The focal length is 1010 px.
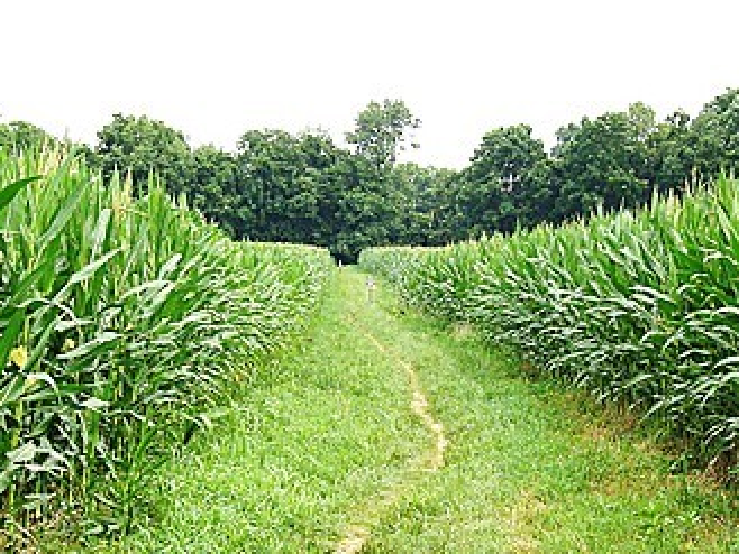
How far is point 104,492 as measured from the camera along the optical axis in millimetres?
6453

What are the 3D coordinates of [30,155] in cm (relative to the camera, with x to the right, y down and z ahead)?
(-214, -75, 651)

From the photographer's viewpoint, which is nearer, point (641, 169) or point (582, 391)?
point (582, 391)

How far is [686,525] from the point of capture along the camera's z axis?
21.2ft

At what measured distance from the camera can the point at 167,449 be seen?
7961 millimetres

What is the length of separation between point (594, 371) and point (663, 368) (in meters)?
1.99

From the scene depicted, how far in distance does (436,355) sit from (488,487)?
9662mm

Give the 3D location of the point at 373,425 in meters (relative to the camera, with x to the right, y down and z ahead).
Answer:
(0.05, 1.50, 10.09)

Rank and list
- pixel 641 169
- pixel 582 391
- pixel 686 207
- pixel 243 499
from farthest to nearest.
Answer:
pixel 641 169 > pixel 582 391 > pixel 686 207 > pixel 243 499

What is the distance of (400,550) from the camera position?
6184 millimetres

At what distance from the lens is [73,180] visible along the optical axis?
22.7 feet

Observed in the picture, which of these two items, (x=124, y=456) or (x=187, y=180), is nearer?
(x=124, y=456)

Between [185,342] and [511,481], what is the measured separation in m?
2.85

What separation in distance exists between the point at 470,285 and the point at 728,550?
14.0 m

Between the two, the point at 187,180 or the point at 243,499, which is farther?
the point at 187,180

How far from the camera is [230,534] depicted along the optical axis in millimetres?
6148

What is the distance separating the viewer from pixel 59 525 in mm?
5896

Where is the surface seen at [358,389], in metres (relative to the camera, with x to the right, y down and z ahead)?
(-0.13, 1.39, 12.39)

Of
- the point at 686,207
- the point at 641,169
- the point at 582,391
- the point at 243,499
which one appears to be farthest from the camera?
the point at 641,169

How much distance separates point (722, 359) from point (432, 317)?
18.1 metres

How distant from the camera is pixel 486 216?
72.2 meters

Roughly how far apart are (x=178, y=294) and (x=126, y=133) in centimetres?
6159

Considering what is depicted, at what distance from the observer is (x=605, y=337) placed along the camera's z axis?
34.3ft
